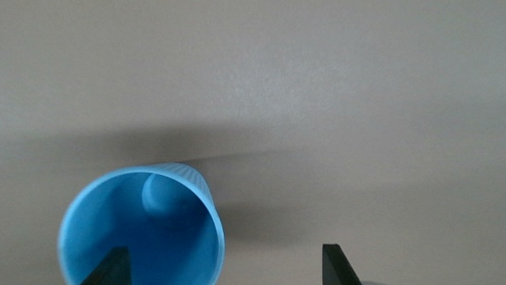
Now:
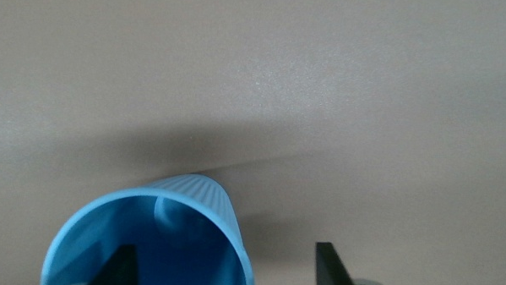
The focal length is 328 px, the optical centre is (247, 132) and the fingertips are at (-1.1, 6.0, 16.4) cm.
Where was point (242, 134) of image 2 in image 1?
[221, 131]
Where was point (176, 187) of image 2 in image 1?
[168, 168]
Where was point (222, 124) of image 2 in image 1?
[205, 122]
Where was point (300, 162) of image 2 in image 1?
[268, 158]
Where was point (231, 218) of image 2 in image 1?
[211, 200]
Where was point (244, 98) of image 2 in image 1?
[225, 101]
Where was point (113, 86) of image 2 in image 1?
[112, 84]
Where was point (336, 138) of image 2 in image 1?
[299, 139]
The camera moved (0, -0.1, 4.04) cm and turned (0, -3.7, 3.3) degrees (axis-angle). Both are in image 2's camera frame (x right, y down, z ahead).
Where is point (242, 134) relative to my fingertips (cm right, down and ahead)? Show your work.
Same point in image 1: (221, 131)
Lens distortion: small
Corrected for the turn = (221, 131) rotated by (0, 3.7, -3.3) degrees = (242, 132)
Shift in y = 132 − 134 = -2 px, too small to triangulate
Estimated depth ≈ 21.9 cm
Right of the camera = (x − centre x) × depth ÷ focal length = (242 − 247) × 21.9 ÷ 328 = -0.3 cm
Down from the camera = (y − centre y) × depth ÷ focal length = (134 − 132) × 21.9 ÷ 328 = 0.1 cm
From the fingertips = (right, down, depth) − fingertips = (-0.3, 0.1, 21.9) − (-1.1, 6.0, 16.4) = (0.8, -5.9, 5.5) cm
Between the fingers? no
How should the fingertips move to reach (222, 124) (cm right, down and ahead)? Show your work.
Same point in image 1: (205, 122)
Lens distortion: small
Corrected for the turn = (205, 122) rotated by (0, 3.7, -3.3) degrees = (226, 124)
Shift in x = 226 − 222 = 4 px, too small to triangulate
Estimated depth ≈ 21.8 cm
Right of the camera = (x − centre x) × depth ÷ focal length = (222 − 247) × 21.8 ÷ 328 = -1.7 cm
Down from the camera = (y − centre y) × depth ÷ focal length = (124 − 132) × 21.8 ÷ 328 = -0.5 cm
From the fingertips = (right, down, depth) − fingertips = (-1.7, -0.5, 21.8) − (-1.1, 6.0, 16.4) = (-0.6, -6.5, 5.4) cm
Between the fingers? no
